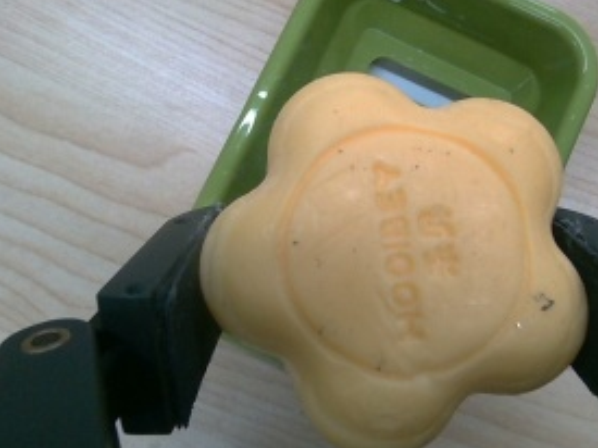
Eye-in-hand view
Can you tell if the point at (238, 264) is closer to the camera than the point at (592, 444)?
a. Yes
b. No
a. Yes
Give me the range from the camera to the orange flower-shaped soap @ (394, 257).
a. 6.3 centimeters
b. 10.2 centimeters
a. 6.3 centimeters
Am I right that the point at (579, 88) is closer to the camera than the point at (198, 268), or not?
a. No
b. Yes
a. No
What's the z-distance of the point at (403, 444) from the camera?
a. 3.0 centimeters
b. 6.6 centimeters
b. 6.6 centimeters
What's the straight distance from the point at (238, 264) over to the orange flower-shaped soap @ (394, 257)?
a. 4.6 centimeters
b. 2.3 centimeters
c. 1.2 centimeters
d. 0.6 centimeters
b. 2.3 centimeters
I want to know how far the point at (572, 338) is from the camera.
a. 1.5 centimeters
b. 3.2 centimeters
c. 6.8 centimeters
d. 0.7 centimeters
c. 6.8 centimeters
